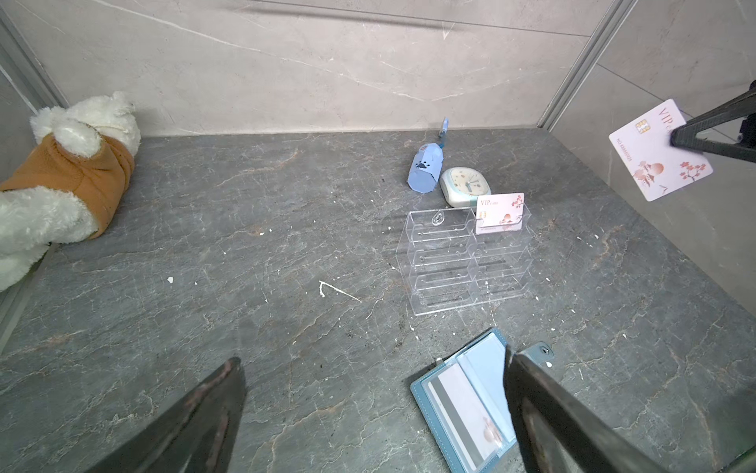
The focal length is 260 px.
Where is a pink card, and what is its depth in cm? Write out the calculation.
Pixel: (665, 168)
Edge pixels: (639, 117), (681, 187)
Span in the image = sqrt((681 - 639)^2 + (187 - 117)^2) = 82 px
Actual span ≈ 8.5 cm
Depth = focal length * actual span / span in the image = 260 * 8.5 / 82 = 27.0 cm
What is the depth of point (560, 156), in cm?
73.6
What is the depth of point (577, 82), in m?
0.758
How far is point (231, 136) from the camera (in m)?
0.567
